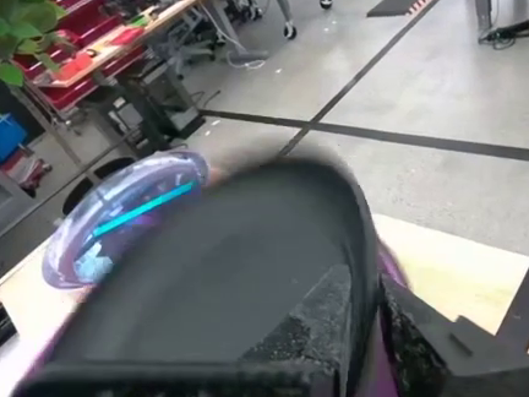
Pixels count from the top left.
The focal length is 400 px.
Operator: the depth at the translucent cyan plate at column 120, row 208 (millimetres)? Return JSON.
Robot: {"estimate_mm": 341}
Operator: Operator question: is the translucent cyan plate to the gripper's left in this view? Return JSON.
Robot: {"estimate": true}
